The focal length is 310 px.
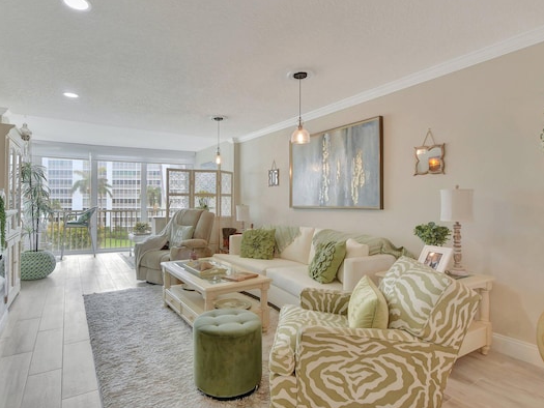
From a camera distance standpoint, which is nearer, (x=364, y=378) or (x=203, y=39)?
(x=364, y=378)

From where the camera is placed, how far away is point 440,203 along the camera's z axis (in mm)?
2809

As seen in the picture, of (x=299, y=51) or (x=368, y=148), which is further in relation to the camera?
(x=368, y=148)

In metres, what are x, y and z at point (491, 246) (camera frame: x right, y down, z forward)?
(1.80, 0.35, 2.67)

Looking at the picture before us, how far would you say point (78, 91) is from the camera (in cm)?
343

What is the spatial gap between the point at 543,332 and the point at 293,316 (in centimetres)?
169

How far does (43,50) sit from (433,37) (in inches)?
124

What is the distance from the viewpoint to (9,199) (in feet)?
11.0

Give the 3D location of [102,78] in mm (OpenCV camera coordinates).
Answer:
(-1745, -1291, 3057)

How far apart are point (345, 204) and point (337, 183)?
11.7 inches

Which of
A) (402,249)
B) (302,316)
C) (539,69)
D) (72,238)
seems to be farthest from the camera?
(72,238)

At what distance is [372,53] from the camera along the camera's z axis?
2.66 m

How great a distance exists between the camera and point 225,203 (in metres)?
6.23

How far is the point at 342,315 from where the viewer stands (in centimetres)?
215

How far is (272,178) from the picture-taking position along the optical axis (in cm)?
526

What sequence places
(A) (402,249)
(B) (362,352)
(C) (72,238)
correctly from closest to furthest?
(B) (362,352)
(A) (402,249)
(C) (72,238)

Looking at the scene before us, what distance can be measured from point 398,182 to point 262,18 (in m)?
2.15

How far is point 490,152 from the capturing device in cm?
266

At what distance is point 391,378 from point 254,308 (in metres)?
1.76

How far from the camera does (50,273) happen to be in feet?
15.6

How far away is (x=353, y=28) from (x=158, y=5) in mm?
1356

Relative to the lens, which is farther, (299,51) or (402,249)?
(402,249)

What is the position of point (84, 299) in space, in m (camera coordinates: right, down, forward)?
(-2.26, 1.15, 3.61)
